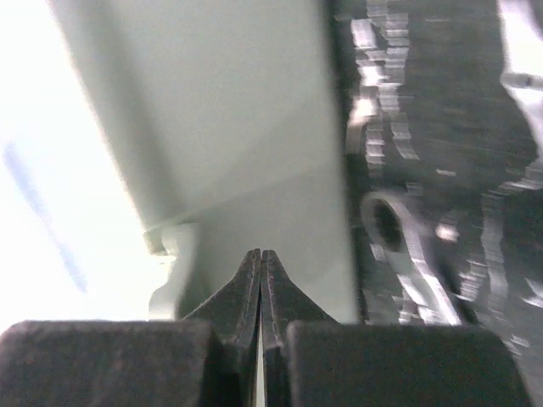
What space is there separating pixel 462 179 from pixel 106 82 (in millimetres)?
135

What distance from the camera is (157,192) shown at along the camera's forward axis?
0.514 feet

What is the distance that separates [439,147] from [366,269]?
0.348ft

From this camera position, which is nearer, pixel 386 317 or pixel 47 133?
pixel 47 133

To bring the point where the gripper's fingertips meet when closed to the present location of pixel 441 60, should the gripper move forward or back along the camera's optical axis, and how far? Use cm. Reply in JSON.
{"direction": "back", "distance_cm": 2.9}

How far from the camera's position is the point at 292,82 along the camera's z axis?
0.542 feet

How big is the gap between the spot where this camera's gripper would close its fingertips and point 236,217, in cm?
3.1

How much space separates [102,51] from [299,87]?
0.083 metres

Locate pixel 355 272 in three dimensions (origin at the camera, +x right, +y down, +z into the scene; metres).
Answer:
(0.053, 0.044, 0.234)

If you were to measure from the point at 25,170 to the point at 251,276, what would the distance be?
0.362 feet

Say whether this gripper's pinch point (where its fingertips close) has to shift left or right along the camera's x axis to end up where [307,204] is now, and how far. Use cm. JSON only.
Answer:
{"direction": "right", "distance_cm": 2.3}

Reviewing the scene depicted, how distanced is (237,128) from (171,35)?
0.044 meters

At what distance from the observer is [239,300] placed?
89 millimetres

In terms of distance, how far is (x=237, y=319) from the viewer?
0.252ft

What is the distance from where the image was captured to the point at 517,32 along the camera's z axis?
9.5 centimetres

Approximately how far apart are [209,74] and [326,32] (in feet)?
0.192

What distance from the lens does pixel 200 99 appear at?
0.493ft

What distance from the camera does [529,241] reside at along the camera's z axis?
4.43 inches

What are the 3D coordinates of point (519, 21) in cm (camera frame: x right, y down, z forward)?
(6.3, -4.6, 9.4)

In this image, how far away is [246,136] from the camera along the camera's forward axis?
16.3cm

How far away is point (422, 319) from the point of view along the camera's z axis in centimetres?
18.3

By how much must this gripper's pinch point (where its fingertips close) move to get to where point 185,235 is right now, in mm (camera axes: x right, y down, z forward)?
(-35, -6, 16)

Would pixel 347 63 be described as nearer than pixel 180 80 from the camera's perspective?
No

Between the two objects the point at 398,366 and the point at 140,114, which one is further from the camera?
the point at 140,114

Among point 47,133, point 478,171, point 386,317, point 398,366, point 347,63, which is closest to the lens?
point 398,366

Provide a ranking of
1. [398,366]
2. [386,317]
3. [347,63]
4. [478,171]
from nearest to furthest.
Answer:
1. [398,366]
2. [478,171]
3. [347,63]
4. [386,317]

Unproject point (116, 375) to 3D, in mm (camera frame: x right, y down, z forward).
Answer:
(-13, 15, 31)
